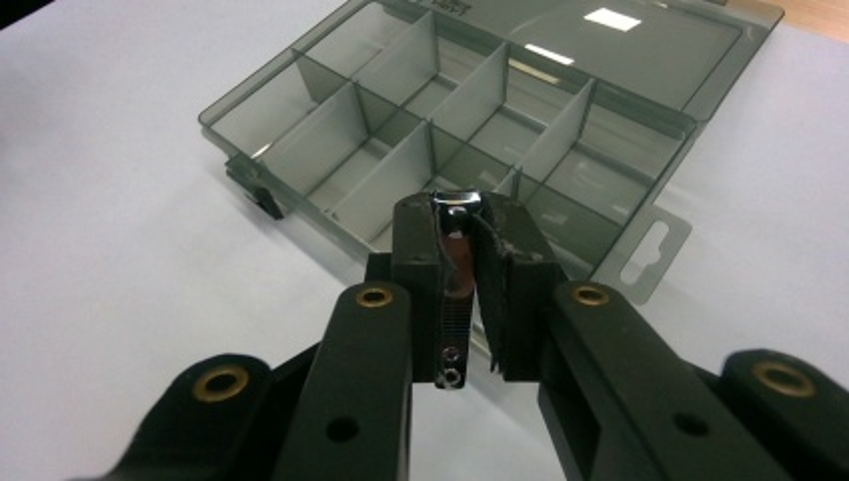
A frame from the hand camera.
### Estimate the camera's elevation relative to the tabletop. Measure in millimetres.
186

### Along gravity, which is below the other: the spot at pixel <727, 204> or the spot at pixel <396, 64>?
spot at pixel <727, 204>

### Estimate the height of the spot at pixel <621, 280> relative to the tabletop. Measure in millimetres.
32

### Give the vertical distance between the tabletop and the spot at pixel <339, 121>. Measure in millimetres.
29

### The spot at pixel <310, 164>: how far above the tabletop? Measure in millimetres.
19

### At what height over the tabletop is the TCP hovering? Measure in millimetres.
84

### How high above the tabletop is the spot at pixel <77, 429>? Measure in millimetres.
0

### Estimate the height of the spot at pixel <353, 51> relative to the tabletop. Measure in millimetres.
32

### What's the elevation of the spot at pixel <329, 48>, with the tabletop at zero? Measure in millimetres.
36

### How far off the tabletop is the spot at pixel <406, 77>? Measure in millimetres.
18

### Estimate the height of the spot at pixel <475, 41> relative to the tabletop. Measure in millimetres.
38

